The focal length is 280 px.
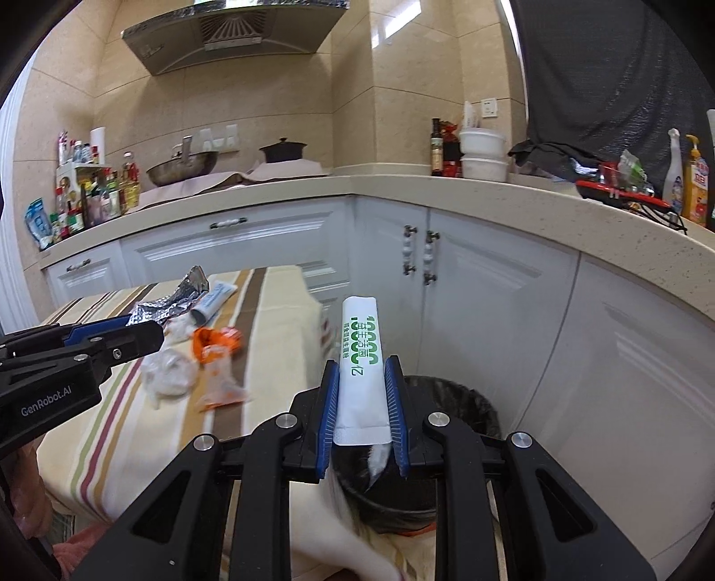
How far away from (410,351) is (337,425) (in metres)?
0.666

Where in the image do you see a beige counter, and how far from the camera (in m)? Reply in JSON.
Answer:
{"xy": [447, 188], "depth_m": 0.431}

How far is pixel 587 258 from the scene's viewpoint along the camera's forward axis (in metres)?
0.251

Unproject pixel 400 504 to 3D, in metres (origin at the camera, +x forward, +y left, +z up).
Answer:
(0.314, -0.057, -0.295)

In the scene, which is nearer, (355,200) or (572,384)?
(572,384)

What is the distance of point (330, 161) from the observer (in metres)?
1.300

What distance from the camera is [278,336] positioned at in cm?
32.1

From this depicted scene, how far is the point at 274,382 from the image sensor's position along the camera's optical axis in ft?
0.816

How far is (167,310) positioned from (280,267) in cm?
43.1

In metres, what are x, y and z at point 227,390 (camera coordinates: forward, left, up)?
(0.209, 0.116, -0.078)

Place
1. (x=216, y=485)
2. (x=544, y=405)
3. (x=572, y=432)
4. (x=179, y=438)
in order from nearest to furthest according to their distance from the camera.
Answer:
(x=216, y=485), (x=179, y=438), (x=572, y=432), (x=544, y=405)

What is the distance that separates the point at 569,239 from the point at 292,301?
1.284 ft

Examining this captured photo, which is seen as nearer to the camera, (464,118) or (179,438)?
(179,438)

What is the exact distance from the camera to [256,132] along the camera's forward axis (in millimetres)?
1086

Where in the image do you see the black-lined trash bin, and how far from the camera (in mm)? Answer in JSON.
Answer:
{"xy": [452, 402], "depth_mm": 454}

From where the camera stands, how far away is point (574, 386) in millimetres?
291

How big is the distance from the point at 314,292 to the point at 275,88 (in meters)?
1.067

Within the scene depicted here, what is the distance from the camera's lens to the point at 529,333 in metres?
0.367

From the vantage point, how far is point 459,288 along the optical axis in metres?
0.509
